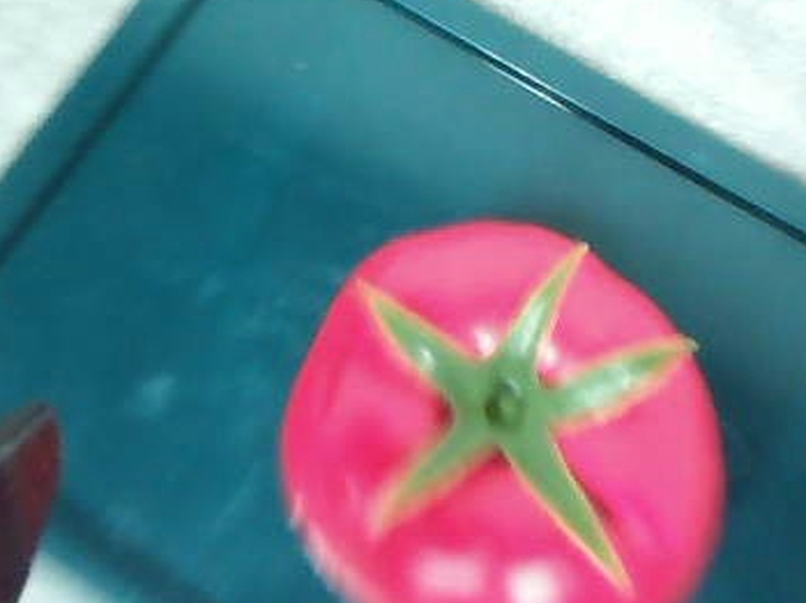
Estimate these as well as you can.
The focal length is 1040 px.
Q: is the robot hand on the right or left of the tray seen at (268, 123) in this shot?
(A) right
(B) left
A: (A) right
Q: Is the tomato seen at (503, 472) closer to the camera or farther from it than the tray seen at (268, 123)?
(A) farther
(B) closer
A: (B) closer
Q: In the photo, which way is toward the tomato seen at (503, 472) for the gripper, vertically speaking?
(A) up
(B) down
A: (B) down
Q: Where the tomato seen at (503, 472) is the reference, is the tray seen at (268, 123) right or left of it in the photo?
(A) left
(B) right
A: (A) left
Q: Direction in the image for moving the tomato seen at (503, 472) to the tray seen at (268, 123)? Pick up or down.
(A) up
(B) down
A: (A) up
